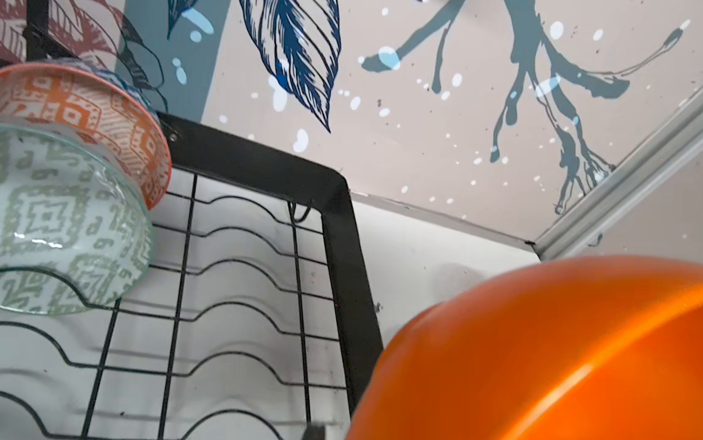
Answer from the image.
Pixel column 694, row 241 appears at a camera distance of 529 mm.
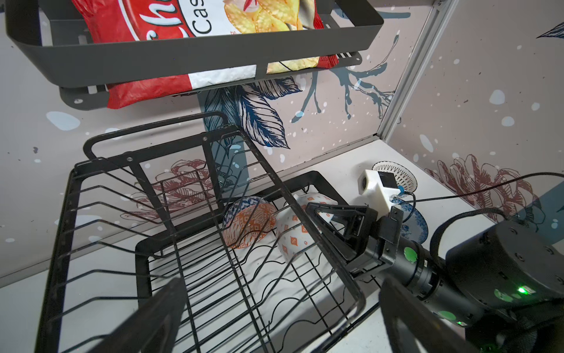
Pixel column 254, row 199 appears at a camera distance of 381 mm.
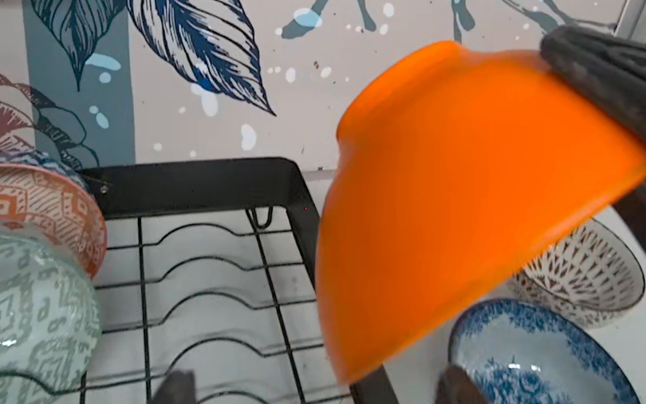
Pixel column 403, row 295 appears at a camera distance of 117 mm.
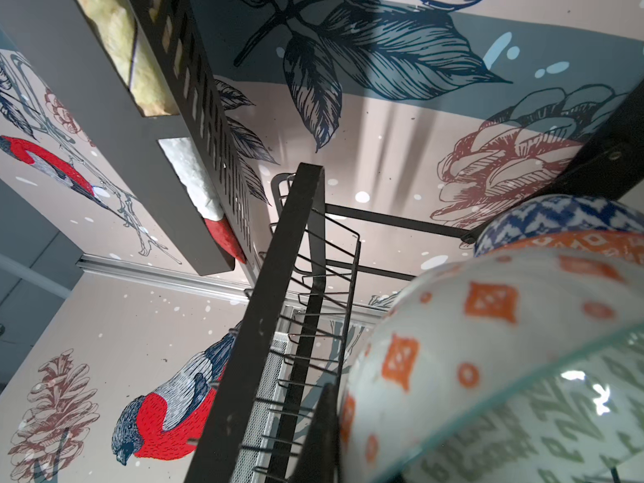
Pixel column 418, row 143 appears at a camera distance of 328 mm.
